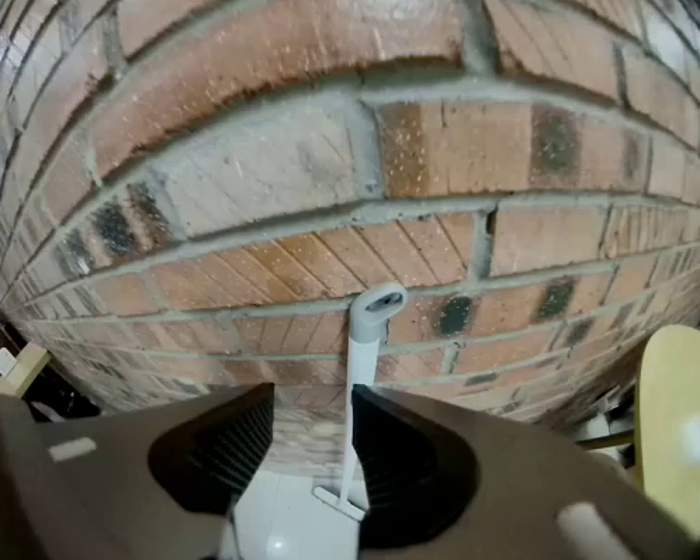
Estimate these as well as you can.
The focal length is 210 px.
Q: I'm trying to tell which is farther from the camera, point 246,244 or the broom handle at 363,376.
A: The broom handle at 363,376.
Q: Roughly how far is point 246,244 from the broom handle at 363,376 in the actual scene? Give it in millimeters.
A: Roughly 128 mm.
Q: Which one's further back, point 508,383 or point 336,103?
A: Point 508,383.
